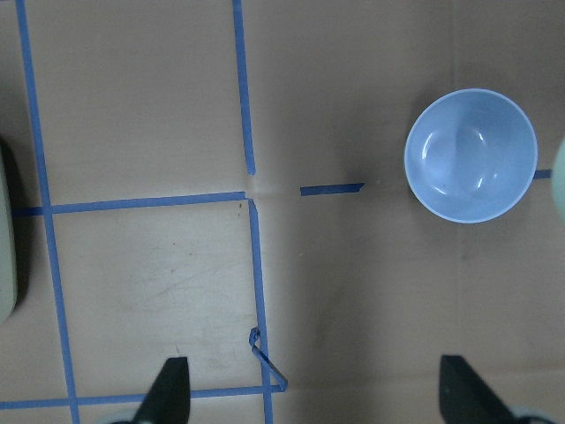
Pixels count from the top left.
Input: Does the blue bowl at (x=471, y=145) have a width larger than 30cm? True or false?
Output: false
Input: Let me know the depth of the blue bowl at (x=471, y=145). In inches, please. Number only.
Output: 18.0
